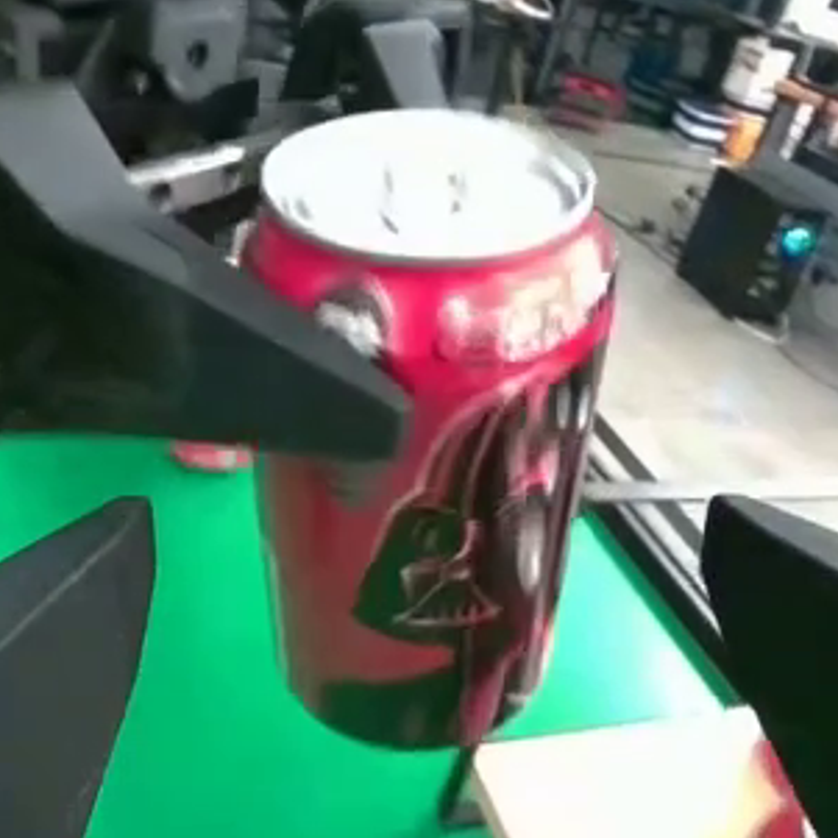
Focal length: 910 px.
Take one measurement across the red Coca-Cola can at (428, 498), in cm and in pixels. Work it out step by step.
Actual span ~ 12.6 cm
Opposite edges: (428, 112), (428, 744)
Apparent span = 744 - 112 = 632 px
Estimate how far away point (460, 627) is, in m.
0.170
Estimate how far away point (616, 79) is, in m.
5.135
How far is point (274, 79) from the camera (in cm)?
20.7
